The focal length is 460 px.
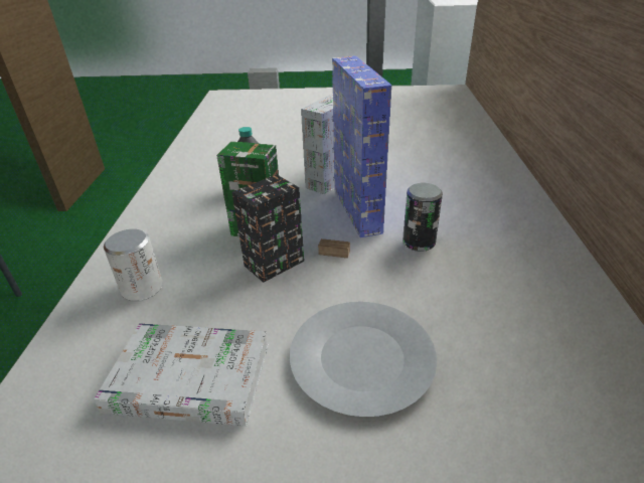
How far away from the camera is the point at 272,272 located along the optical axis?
849 millimetres

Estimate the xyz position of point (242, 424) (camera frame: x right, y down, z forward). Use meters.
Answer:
(-0.106, 0.242, 0.609)

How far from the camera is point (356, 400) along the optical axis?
0.624 meters

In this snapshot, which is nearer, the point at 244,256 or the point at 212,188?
the point at 244,256

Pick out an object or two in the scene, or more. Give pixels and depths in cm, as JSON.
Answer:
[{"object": "plate", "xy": [363, 358], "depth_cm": 69.1}, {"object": "box", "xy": [360, 142], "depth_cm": 83.8}, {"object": "can", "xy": [422, 216], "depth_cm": 85.8}]

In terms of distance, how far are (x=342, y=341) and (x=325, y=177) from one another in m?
0.475

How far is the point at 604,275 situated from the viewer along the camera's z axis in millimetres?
834

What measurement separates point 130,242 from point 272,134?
0.741m

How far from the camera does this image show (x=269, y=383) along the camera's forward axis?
665 mm

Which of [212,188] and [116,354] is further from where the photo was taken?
[212,188]

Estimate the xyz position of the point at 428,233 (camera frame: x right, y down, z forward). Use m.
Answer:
(0.203, -0.014, 0.881)

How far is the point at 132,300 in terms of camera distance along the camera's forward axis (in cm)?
81.2

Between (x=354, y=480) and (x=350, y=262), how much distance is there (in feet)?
1.378

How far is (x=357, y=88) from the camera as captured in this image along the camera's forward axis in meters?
0.803

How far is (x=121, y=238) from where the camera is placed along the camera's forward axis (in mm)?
783

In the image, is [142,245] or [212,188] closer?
[142,245]

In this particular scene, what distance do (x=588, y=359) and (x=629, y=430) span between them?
0.114 m

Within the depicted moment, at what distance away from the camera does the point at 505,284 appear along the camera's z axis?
2.700ft
